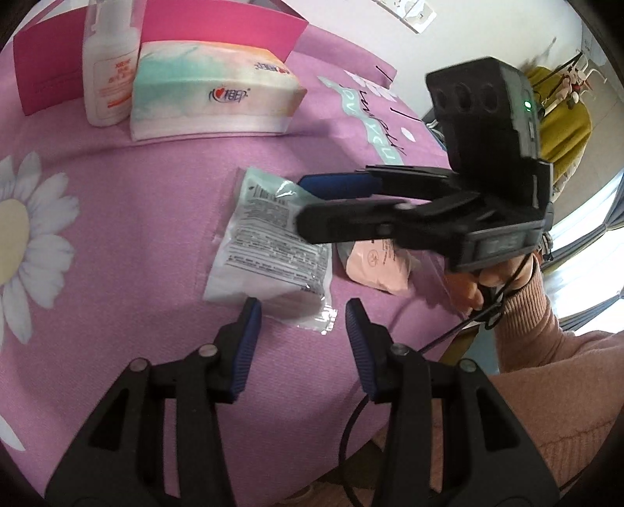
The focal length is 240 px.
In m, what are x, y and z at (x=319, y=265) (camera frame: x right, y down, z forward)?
(0.010, 0.012, 0.143)

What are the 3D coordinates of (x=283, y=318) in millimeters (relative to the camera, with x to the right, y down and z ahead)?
(-11, 41, 129)

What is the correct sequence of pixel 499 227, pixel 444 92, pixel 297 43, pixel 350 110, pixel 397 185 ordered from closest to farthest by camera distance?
1. pixel 499 227
2. pixel 444 92
3. pixel 397 185
4. pixel 350 110
5. pixel 297 43

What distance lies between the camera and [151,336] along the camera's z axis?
93 millimetres

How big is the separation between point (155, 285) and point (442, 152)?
53.0 cm

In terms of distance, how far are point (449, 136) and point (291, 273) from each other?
5.60 inches

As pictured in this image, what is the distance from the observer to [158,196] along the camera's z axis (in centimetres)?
12.3

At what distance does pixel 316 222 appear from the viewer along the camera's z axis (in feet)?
0.366

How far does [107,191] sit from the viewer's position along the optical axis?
107 millimetres

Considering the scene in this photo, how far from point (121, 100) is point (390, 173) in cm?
20.8

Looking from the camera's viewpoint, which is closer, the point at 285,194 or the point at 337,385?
the point at 337,385

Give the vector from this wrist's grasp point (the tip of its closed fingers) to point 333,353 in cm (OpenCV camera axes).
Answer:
(1.8, 3.0, 0.3)

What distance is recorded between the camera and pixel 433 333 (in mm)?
181

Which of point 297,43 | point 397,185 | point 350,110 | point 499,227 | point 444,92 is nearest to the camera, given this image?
point 499,227

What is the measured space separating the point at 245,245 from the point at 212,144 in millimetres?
87

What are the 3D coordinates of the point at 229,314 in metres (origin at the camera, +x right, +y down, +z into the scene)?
(-0.038, 0.036, 0.117)

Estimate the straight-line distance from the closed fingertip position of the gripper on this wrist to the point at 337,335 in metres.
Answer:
0.031

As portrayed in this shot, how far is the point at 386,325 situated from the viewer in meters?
0.161

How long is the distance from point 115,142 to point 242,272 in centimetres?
13.1

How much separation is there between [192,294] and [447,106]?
0.193 meters

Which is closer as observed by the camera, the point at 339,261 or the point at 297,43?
the point at 339,261

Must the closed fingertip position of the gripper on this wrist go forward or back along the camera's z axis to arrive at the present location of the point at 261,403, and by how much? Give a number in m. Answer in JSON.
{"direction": "back", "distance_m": 0.028}

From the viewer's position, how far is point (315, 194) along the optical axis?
0.168m

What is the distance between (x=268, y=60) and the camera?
0.488 feet

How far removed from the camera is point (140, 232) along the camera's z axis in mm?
110

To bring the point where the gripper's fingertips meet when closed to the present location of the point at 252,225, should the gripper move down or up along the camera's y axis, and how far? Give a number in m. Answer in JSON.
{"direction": "up", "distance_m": 0.046}
